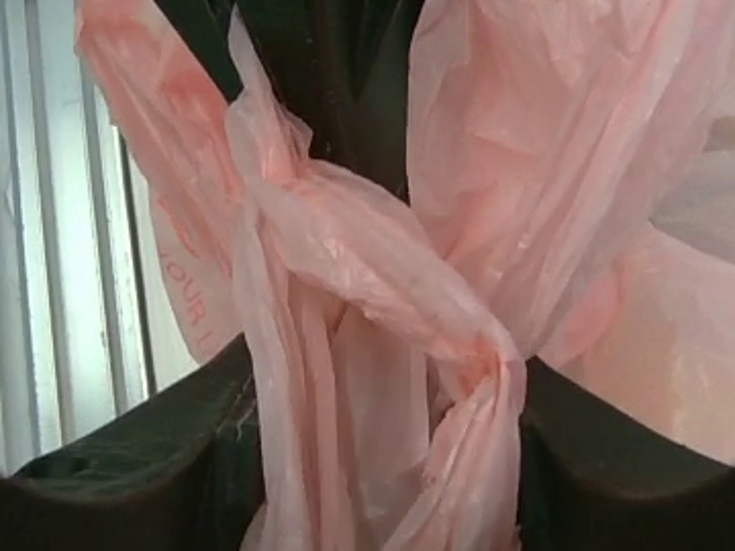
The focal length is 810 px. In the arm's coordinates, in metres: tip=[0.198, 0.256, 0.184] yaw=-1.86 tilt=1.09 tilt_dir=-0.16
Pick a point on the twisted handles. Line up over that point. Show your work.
Twisted handles: pixel (384, 494)
Going straight down, the gripper lands at: (363, 306)
Gap right in the picture ≈ 0.011 m
Gap up in the picture ≈ -0.028 m
Picture right, in the arm's axes = (cos(yaw), sin(yaw)) = (cos(-1.86), sin(-1.86)) = (-0.285, -0.958)
Picture up, in the arm's axes = (-sin(yaw), cos(yaw)) = (0.958, -0.285)
Move = gap right * picture right + gap up * picture up = 0.011 * (-0.285, -0.958) + (-0.028) * (0.958, -0.285) = (-0.030, -0.003) m
Target = tip + move = (0.198, 0.256) + (-0.030, -0.003) = (0.168, 0.253) m
Length of the move = sqrt((-0.030)^2 + (-0.003)^2) = 0.030 m
Already lined up (within 0.02 m)? 0.030 >= 0.02, so no
